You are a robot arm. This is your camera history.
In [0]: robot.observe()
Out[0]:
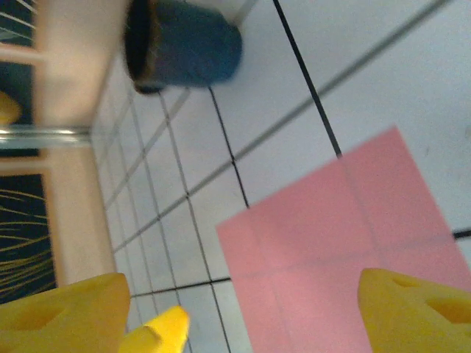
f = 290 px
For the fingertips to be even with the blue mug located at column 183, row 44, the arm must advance 151 mm.
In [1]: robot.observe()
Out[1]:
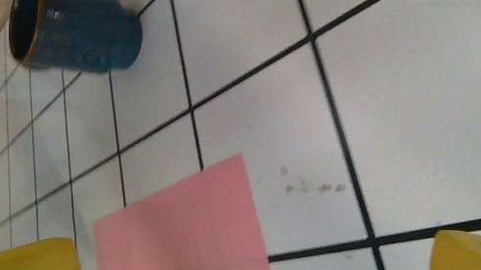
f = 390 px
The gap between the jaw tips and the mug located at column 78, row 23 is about 226 mm.
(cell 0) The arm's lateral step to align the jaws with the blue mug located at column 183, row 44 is 38 mm to the left.
